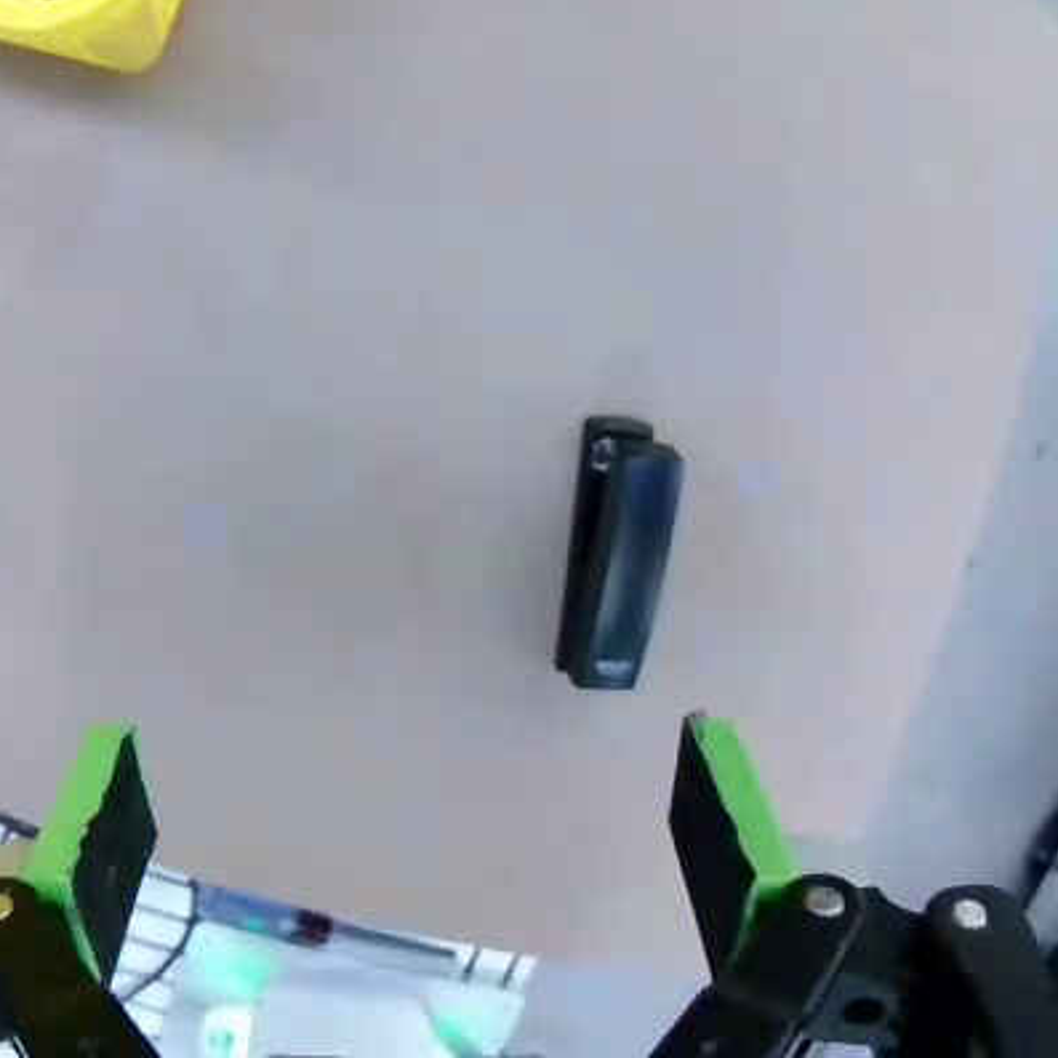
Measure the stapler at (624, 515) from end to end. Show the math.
Actual size ≈ 11.8 cm
Edge pixels: (603, 689), (636, 422)
Size in the image = sqrt((636 - 603)^2 + (689 - 422)^2) = 269 px
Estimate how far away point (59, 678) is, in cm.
42.3
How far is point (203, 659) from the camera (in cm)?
42.7
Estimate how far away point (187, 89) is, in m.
0.398
